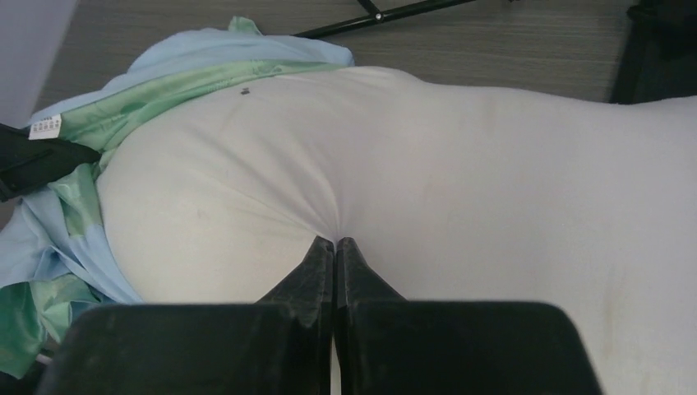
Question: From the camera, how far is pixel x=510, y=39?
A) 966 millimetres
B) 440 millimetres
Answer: B

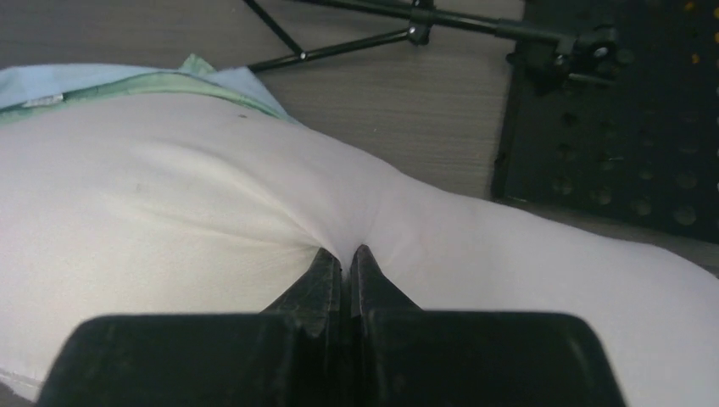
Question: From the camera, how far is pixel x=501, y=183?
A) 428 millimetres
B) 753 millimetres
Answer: A

